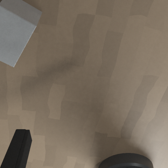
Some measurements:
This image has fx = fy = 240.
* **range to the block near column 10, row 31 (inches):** 8.3
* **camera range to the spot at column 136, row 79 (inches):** 11.0
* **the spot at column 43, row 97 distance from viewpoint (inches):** 11.8
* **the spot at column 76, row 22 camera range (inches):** 9.4
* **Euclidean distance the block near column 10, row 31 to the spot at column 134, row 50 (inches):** 5.0
